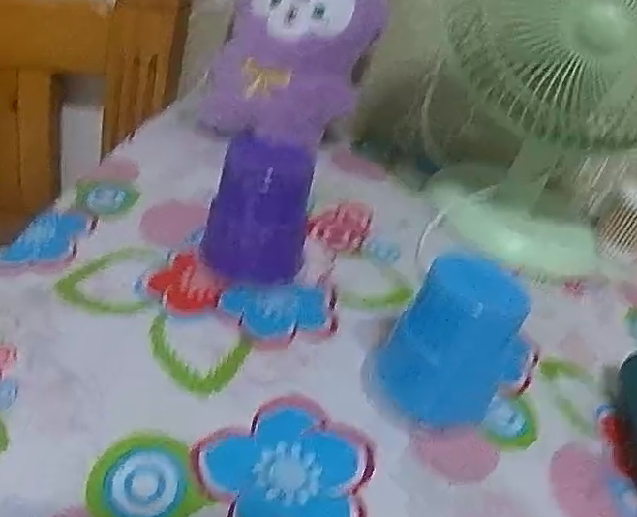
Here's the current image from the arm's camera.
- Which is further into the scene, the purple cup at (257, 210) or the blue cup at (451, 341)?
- The purple cup
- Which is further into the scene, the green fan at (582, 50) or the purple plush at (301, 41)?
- The purple plush
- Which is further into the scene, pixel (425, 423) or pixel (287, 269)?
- Pixel (287, 269)
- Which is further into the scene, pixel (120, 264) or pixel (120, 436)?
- Pixel (120, 264)
